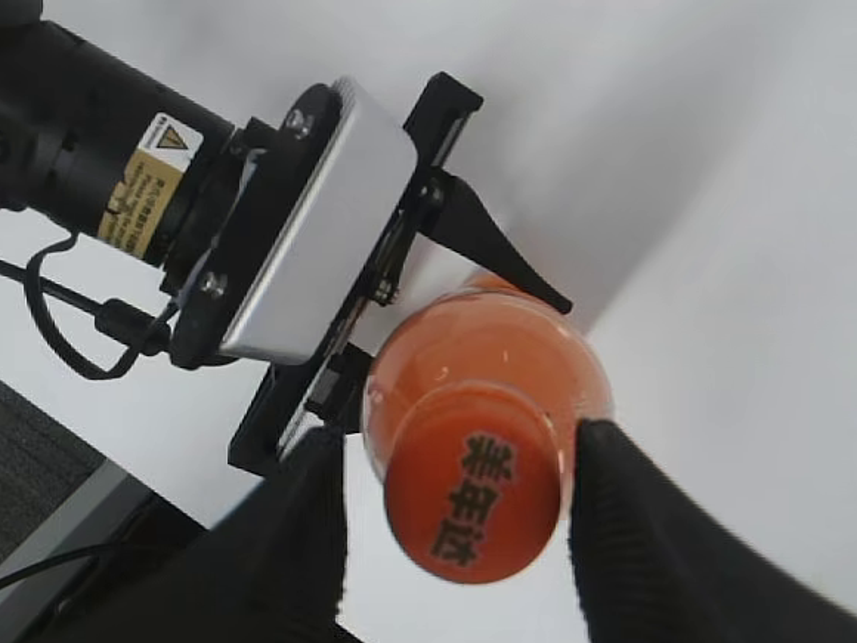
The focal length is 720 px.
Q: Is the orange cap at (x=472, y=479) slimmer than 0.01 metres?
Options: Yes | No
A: No
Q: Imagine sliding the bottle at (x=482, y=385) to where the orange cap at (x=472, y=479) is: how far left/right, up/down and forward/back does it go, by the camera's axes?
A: Left 0.002 metres, then down 0.014 metres, then back 0.007 metres
